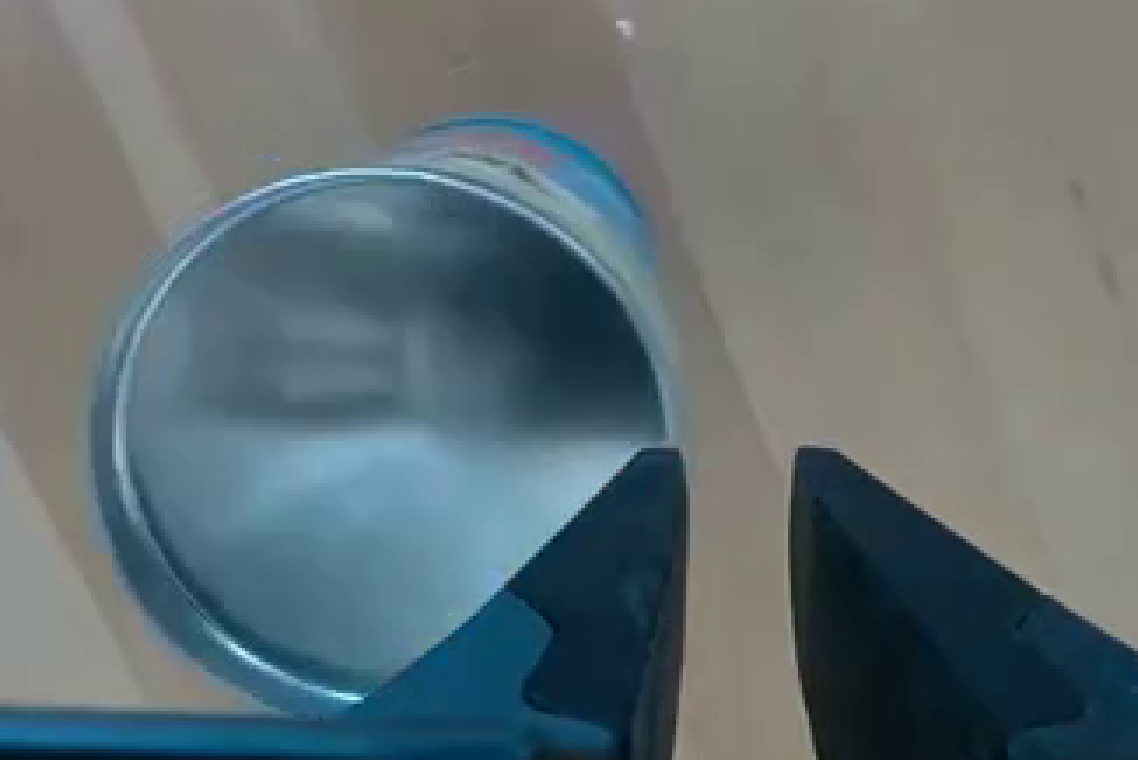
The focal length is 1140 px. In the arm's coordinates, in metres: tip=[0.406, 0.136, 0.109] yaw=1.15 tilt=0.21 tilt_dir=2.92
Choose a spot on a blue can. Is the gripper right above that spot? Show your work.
Blue can: at (372, 429)
Going straight down, the gripper lands at: (705, 312)
Error right in the image ≈ -0.042 m
Error up in the image ≈ 0.000 m
Image right, in the arm's axes = (cos(yaw), sin(yaw)) = (cos(1.15), sin(1.15)) = (0.408, 0.913)
Image up, in the arm's axes = (-sin(yaw), cos(yaw)) = (-0.913, 0.408)
Move = error right × image right + error up × image up = -0.042 × (0.408, 0.913) + 0.000 × (-0.913, 0.408) = (-0.017, -0.038) m
New position = tip + move = (0.406, 0.136) + (-0.017, -0.038) = (0.389, 0.098) m
Length of the move = √((-0.017)² + (-0.038)²) = 0.042 m
Lined up (within 0.02 m)? 0.042 ≥ 0.02, so no
